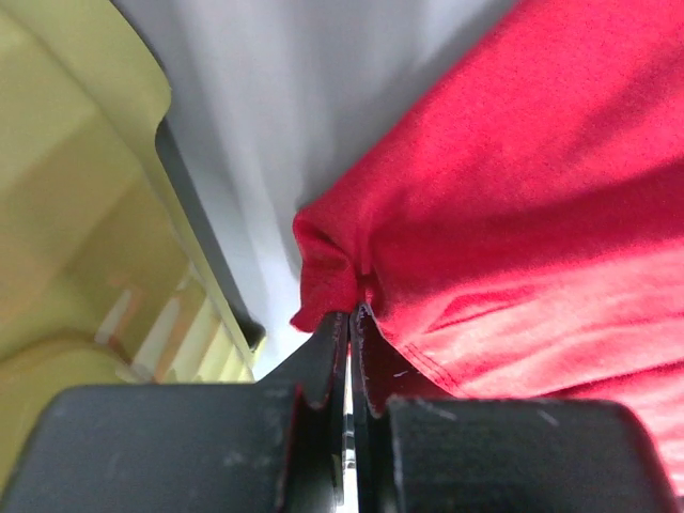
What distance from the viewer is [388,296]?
145 mm

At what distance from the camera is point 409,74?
9.7 centimetres

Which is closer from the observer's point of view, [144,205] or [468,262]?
[144,205]

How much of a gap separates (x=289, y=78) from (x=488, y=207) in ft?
0.21

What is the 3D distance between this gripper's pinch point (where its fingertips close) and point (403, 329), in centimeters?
2.2

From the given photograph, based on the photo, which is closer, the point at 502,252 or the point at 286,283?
the point at 502,252

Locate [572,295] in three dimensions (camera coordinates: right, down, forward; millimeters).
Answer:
(72, 12, 132)

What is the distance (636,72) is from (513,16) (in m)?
0.03

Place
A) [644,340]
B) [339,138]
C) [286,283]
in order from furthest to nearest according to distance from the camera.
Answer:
[286,283] > [644,340] > [339,138]

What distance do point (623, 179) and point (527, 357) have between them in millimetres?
86

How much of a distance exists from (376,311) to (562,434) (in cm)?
12.2

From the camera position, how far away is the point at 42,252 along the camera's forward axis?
0.07 m

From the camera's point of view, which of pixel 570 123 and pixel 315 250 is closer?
pixel 570 123

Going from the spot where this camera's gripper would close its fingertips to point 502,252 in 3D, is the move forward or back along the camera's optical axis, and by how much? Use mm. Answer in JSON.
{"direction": "back", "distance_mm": 23}

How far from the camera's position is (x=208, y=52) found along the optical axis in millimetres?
104

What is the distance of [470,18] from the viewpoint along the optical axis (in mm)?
85

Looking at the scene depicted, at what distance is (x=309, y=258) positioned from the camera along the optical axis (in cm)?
14.7

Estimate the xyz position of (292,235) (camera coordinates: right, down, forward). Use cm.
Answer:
(-2.0, -0.8, 15.3)

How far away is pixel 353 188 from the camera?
12.4 cm

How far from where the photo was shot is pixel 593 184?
0.352 ft

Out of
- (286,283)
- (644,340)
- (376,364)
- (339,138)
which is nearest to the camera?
(376,364)

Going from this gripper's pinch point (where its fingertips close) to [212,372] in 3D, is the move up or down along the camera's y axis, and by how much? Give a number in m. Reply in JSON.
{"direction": "down", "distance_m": 0.021}

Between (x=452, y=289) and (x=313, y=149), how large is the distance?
62mm

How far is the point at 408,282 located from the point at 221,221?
7.3cm

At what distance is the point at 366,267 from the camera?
5.70 inches

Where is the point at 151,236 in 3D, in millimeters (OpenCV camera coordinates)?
(-48, -5, 102)

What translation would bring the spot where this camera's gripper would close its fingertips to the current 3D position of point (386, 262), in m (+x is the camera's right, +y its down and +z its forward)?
(0.012, -0.017, -0.009)
